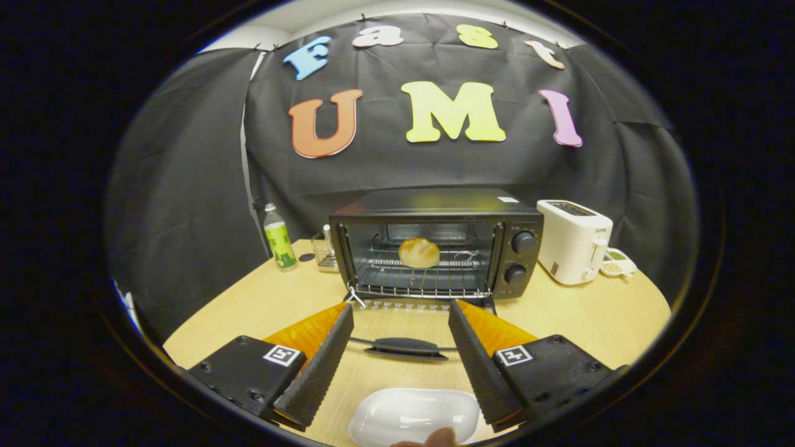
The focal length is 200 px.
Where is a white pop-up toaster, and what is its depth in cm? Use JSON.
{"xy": [572, 266], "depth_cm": 29.9}
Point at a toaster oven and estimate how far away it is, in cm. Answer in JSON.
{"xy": [481, 252], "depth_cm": 35.3}
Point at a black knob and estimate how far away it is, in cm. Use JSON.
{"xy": [523, 243], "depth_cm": 25.0}
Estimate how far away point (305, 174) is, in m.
0.67
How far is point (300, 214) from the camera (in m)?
0.72
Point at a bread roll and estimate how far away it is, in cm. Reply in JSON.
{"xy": [418, 252], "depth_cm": 33.2}
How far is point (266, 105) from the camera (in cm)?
57.9
